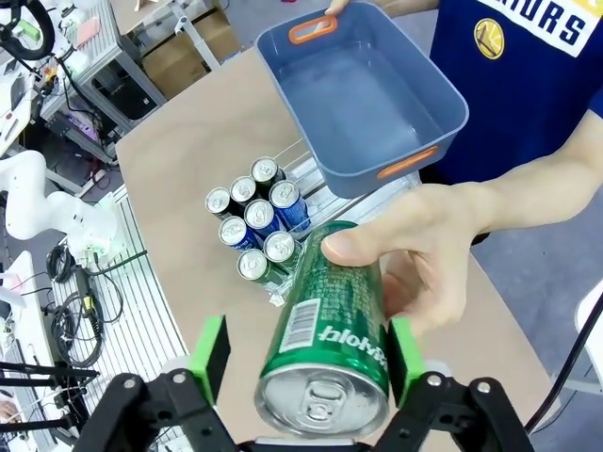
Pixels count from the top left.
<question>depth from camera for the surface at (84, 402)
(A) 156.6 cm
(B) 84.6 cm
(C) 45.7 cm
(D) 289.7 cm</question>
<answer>(B)</answer>
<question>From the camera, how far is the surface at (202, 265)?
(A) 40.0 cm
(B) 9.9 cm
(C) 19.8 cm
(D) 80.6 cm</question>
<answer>(D)</answer>
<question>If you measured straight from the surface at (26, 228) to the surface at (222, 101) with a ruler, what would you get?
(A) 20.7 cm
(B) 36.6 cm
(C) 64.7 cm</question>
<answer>(C)</answer>
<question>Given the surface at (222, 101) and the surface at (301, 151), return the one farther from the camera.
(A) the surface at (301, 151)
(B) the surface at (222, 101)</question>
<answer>(B)</answer>
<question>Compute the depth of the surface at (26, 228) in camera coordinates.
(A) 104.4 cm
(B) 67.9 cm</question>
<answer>(B)</answer>
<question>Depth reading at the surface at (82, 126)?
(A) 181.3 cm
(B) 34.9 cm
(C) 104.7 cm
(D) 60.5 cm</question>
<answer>(A)</answer>
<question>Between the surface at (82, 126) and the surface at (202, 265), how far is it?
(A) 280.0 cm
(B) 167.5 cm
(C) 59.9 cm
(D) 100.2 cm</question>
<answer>(B)</answer>
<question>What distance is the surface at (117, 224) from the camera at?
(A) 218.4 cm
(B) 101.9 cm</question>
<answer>(B)</answer>
